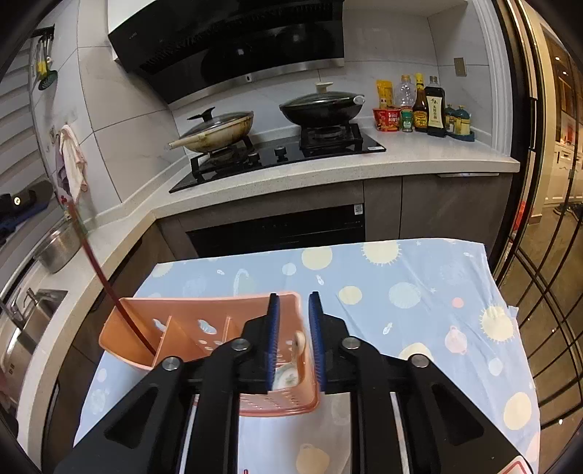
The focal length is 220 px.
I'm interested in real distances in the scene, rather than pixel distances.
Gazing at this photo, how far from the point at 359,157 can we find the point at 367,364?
635 millimetres

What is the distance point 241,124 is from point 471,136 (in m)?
0.94

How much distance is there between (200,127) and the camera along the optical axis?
0.71 meters

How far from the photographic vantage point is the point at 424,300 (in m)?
0.27

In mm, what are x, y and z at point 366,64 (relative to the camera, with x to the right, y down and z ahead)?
(353, -863, 780)

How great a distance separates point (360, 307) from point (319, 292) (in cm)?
6.6

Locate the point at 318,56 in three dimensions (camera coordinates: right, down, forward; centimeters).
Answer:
(11.0, -82.3, 72.7)

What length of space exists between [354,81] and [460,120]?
0.52m

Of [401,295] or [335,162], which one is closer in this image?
[401,295]

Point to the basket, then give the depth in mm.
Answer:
(218, 321), 178 mm

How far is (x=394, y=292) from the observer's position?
11.69 inches

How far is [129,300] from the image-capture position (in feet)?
0.57

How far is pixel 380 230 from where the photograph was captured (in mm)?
686

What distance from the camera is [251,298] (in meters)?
0.16

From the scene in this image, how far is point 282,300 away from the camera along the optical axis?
0.16 meters

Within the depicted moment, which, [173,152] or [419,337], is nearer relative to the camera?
[419,337]

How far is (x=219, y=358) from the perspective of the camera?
67 millimetres

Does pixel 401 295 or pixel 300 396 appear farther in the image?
pixel 401 295
